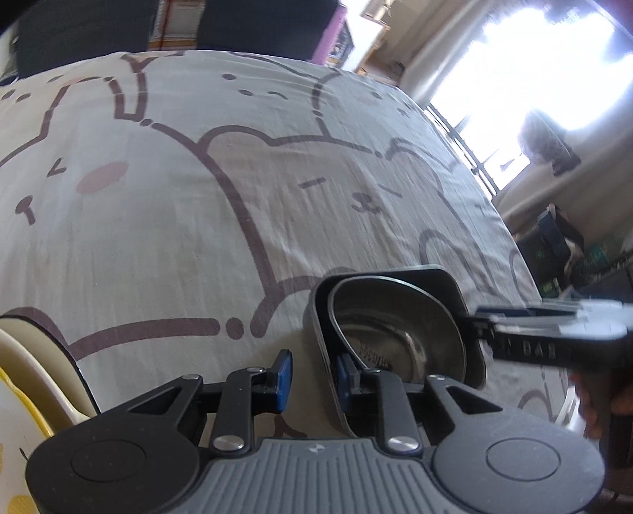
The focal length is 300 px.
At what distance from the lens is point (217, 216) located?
0.222m

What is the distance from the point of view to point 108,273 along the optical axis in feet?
0.553

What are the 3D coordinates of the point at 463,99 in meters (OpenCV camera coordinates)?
(1.378, -1.760, 2.067)

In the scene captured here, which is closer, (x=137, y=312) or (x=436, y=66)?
(x=137, y=312)

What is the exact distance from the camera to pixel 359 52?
1725 mm

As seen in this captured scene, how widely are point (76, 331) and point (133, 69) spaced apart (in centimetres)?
34.4

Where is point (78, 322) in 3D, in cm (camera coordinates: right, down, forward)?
(-15.5, 2.2, 14.7)

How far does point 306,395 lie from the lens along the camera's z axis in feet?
0.637

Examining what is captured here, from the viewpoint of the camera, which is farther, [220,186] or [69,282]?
[220,186]

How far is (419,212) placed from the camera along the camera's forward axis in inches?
13.30

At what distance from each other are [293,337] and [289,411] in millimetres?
53

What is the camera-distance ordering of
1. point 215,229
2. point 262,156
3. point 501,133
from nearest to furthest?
point 215,229, point 262,156, point 501,133

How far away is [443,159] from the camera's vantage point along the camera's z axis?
0.443 m

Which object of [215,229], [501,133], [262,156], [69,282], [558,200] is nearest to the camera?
[69,282]

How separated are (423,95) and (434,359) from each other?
2815mm

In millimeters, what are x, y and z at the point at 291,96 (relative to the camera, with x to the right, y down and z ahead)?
(-32, -264, 342)

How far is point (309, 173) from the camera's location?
286 mm

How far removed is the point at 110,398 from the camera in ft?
0.457

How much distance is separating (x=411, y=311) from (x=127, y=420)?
7.66 inches

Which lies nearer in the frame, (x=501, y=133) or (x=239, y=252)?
(x=239, y=252)

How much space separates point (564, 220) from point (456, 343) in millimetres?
1875

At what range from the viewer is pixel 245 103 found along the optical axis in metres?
0.299

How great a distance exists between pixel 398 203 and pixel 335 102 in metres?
0.200
